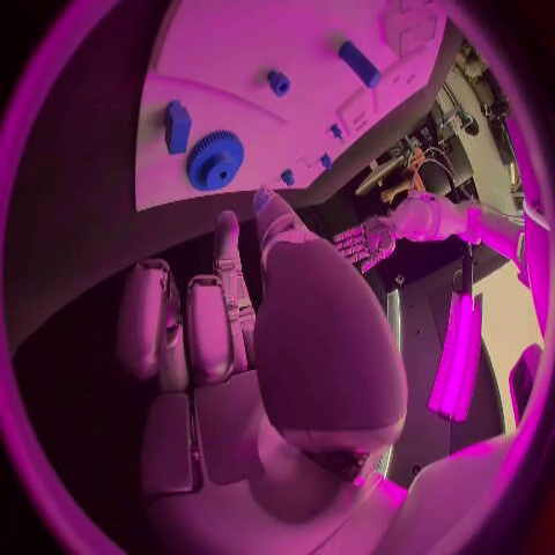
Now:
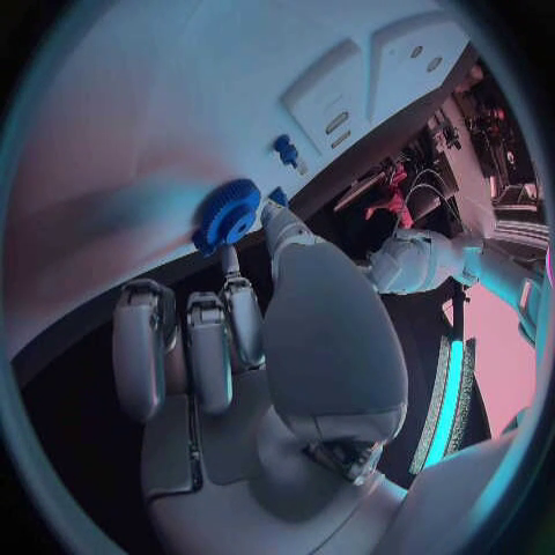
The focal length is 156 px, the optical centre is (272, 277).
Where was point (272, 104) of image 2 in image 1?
[334, 111]
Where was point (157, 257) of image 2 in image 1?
[261, 180]
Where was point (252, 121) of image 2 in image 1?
[326, 117]
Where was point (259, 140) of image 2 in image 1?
[326, 125]
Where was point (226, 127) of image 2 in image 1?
[318, 118]
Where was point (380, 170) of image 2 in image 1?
[399, 154]
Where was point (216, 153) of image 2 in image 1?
[311, 127]
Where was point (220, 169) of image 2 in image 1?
[309, 135]
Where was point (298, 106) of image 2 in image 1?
[344, 112]
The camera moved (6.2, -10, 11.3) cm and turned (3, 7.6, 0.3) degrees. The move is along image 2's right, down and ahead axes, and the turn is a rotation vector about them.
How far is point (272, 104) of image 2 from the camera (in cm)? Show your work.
Same point in image 1: (334, 111)
Lens distortion: too large to triangulate
Estimated depth ≈ 6.7 cm
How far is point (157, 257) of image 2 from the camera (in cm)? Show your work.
Same point in image 1: (261, 180)
Lens distortion: too large to triangulate
Estimated depth ≈ 12.8 cm
